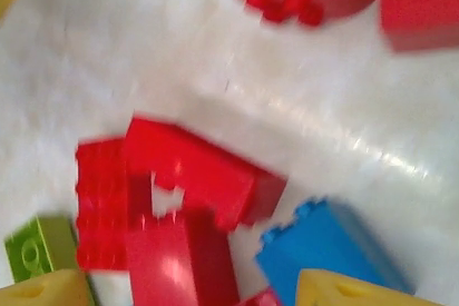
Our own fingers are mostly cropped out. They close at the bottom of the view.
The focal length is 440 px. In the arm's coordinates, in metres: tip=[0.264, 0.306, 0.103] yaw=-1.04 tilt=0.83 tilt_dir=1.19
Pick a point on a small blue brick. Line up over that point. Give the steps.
Small blue brick: pixel (325, 237)
Spot straight below the gripper: (293, 260)
Error right in the image ≈ 0.010 m
Error up in the image ≈ 0.008 m
Image right, in the arm's axes = (cos(yaw), sin(yaw)) = (cos(-1.04), sin(-1.04)) = (0.506, -0.862)
Image up, in the arm's axes = (-sin(yaw), cos(yaw)) = (0.862, 0.506)
Move = error right × image right + error up × image up = 0.010 × (0.506, -0.862) + 0.008 × (0.862, 0.506) = (0.012, -0.005) m
Target = tip + move = (0.264, 0.306) + (0.012, -0.005) = (0.276, 0.301) m
Length of the move = √(0.012² + (-0.005)²) = 0.013 m
Lined up before the move (within 0.02 m)? 0.013 < 0.02, so yes
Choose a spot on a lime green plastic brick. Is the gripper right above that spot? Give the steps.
Lime green plastic brick: pixel (40, 248)
Spot straight below the gripper: (293, 260)
Error right in the image ≈ -0.140 m
Error up in the image ≈ -0.005 m, ignoring height (the point only appears above the landing spot because of the viewpoint)
Image right, in the arm's axes = (cos(yaw), sin(yaw)) = (cos(-1.04), sin(-1.04)) = (0.506, -0.862)
Image up, in the arm's axes = (-sin(yaw), cos(yaw)) = (0.862, 0.506)
Move = error right × image right + error up × image up = -0.140 × (0.506, -0.862) + (-0.005) × (0.862, 0.506) = (-0.075, 0.118) m
Target = tip + move = (0.264, 0.306) + (-0.075, 0.118) = (0.189, 0.424) m
Length of the move = √((-0.075)² + 0.118²) = 0.140 m
Lined up (within 0.02 m)? 0.140 ≥ 0.02, so no
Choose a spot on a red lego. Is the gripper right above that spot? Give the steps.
Red lego: pixel (182, 274)
Spot straight below the gripper: (293, 260)
Error right in the image ≈ -0.044 m
Error up in the image ≈ -0.008 m
Image right, in the arm's axes = (cos(yaw), sin(yaw)) = (cos(-1.04), sin(-1.04)) = (0.506, -0.862)
Image up, in the arm's axes = (-sin(yaw), cos(yaw)) = (0.862, 0.506)
Move = error right × image right + error up × image up = -0.044 × (0.506, -0.862) + (-0.008) × (0.862, 0.506) = (-0.029, 0.034) m
Target = tip + move = (0.264, 0.306) + (-0.029, 0.034) = (0.235, 0.340) m
Length of the move = √((-0.029)² + 0.034²) = 0.045 m
Lined up (within 0.02 m)? 0.045 ≥ 0.02, so no
